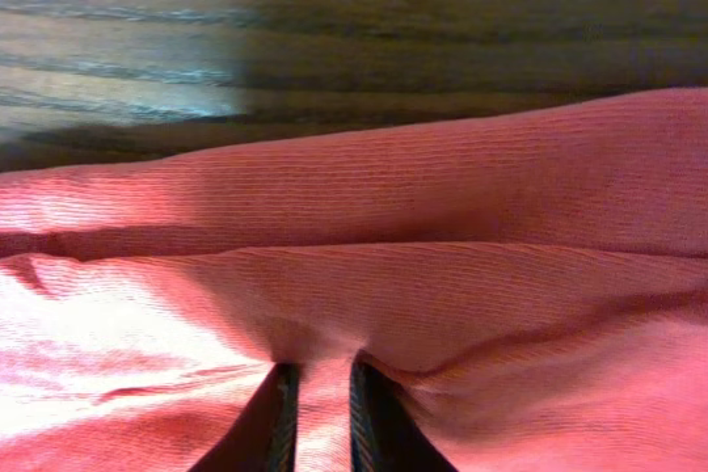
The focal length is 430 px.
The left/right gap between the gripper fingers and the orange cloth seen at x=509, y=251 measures 32 millimeters to the right.
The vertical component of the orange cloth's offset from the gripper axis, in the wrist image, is 38 millimeters up.
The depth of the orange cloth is 74 millimeters.
